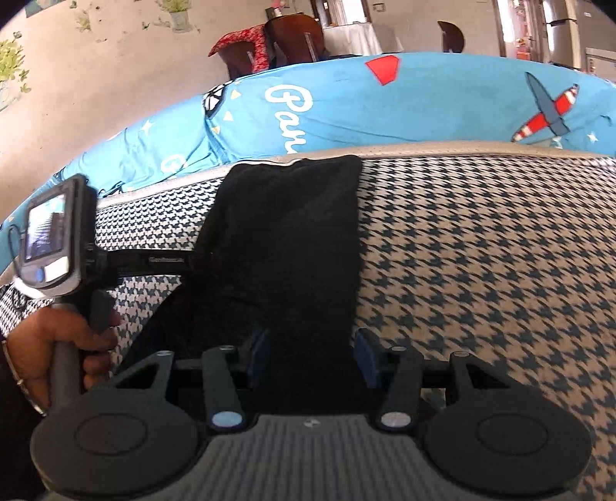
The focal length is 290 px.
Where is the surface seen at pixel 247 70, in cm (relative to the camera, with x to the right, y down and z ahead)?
(-40.9, -127.0, 150.4)

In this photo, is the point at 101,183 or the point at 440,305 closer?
the point at 440,305

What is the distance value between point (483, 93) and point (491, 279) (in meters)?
0.358

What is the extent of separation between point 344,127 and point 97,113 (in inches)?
57.41

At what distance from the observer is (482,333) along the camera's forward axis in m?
0.186

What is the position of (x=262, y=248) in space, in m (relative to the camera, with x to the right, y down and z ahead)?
(-0.051, -0.020, 0.303)

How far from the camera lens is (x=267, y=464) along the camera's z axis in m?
0.043

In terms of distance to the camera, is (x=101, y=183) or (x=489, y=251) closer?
(x=489, y=251)

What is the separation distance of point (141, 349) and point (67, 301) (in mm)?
95

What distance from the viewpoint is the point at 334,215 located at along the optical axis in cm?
30.5

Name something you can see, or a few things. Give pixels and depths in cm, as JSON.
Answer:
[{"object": "black cloth", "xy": [285, 239], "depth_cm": 30.1}, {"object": "houndstooth mattress", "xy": [481, 251], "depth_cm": 24.4}, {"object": "blue sheet", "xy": [424, 104], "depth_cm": 39.6}]

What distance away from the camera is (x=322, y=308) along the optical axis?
0.774 feet

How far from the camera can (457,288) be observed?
0.224 meters

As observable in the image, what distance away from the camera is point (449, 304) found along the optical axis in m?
0.215

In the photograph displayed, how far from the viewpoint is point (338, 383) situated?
0.608 feet

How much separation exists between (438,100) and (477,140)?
0.305 feet

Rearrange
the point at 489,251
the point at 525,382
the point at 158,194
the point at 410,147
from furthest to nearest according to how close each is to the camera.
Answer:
the point at 158,194 > the point at 410,147 > the point at 489,251 > the point at 525,382

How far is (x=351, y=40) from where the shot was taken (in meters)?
1.432
